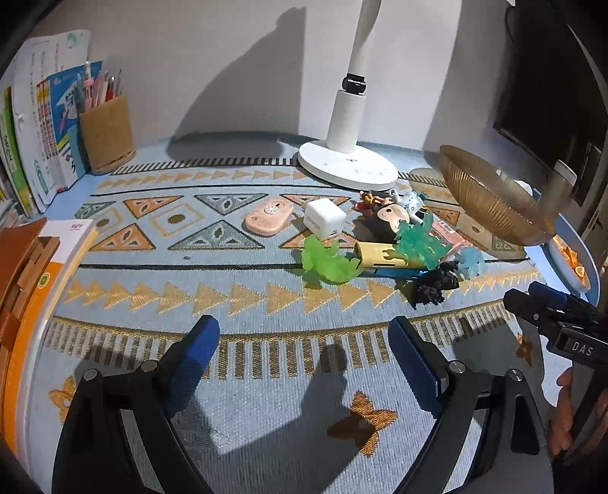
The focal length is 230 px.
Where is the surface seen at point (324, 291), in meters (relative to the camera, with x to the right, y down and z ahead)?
(0.018, 0.029, 0.174)

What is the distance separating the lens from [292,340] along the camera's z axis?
0.469ft

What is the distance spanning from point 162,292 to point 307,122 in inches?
14.48

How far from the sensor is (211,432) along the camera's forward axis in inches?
3.68

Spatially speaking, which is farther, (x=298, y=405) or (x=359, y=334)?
(x=359, y=334)

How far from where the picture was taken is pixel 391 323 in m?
0.108

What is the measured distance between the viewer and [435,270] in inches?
6.60

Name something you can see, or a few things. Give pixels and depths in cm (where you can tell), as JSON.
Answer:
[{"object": "yellow tube", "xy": [384, 255], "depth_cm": 17.5}, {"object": "brown pen holder", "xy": [108, 133]}, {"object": "tabletop", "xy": [266, 437], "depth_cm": 9.7}, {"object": "pink oval case", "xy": [269, 219], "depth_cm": 20.9}, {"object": "white charger cube", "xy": [325, 219], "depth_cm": 19.7}]

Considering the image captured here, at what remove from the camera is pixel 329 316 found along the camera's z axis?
159mm

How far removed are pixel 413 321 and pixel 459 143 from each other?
1.593 ft

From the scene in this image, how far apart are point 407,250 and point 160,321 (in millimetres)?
193

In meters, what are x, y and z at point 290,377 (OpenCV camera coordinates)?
(-0.007, 0.074, 0.125)

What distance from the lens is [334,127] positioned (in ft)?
1.056

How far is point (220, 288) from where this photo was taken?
6.43 inches

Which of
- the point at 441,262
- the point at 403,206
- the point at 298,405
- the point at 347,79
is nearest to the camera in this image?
the point at 298,405

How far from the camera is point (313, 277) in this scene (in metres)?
0.183

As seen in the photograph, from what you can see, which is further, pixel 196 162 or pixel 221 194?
pixel 196 162

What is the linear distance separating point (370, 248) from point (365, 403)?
0.114 meters
